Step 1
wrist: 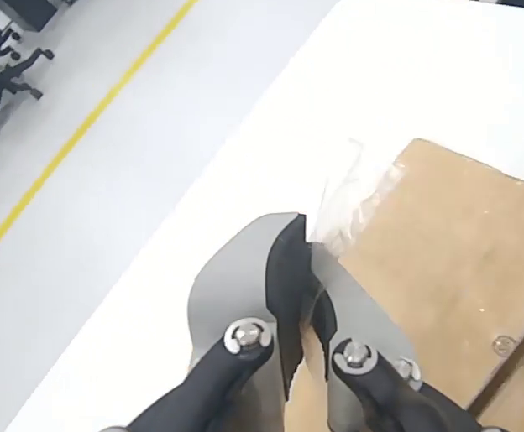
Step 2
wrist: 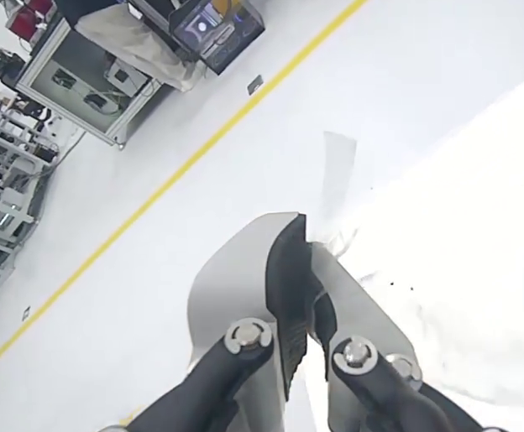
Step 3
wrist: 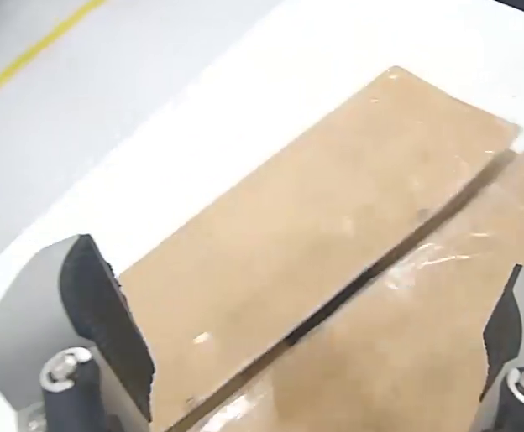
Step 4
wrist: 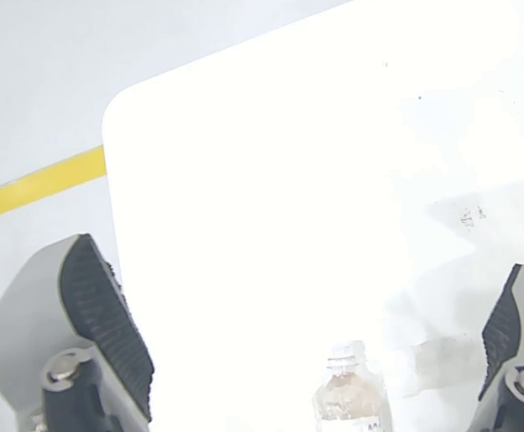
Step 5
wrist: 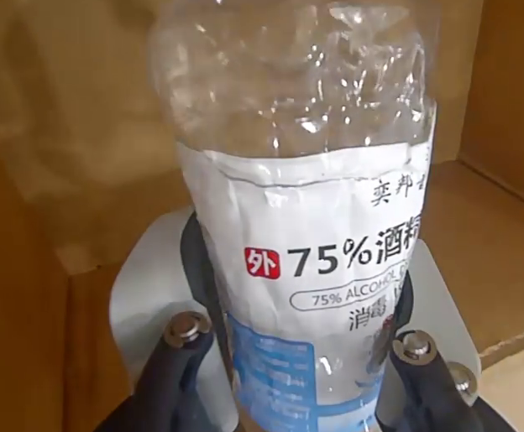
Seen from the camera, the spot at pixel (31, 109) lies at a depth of 20.3 cm.
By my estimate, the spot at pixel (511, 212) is 24.9 cm from the camera.
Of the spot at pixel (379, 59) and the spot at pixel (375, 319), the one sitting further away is the spot at pixel (375, 319).
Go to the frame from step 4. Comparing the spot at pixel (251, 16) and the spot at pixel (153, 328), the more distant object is the spot at pixel (251, 16).
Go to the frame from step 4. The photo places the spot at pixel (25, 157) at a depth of 141.9 cm.
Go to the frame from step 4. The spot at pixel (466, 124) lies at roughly 40.2 cm from the camera.
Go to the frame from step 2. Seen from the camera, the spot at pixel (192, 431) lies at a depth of 7.5 cm.
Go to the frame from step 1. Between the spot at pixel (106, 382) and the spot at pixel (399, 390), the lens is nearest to the spot at pixel (399, 390).
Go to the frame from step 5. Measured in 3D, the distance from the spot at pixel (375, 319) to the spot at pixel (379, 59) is 5.9 cm.
